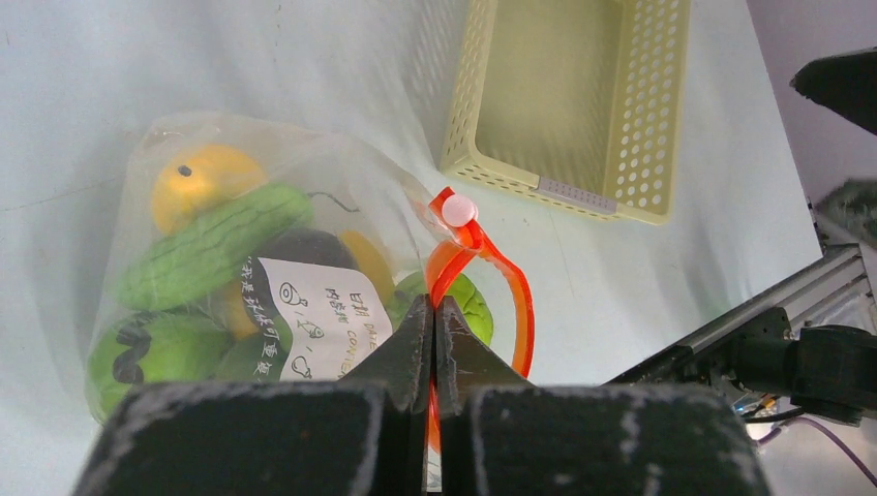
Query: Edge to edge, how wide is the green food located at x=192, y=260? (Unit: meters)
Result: I'd estimate 0.042 m.
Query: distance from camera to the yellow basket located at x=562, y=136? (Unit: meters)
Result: Roughly 0.460 m.
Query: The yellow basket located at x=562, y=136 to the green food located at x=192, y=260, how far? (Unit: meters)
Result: approx 0.359 m
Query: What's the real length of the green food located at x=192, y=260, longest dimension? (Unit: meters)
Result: I'd guess 0.128 m.
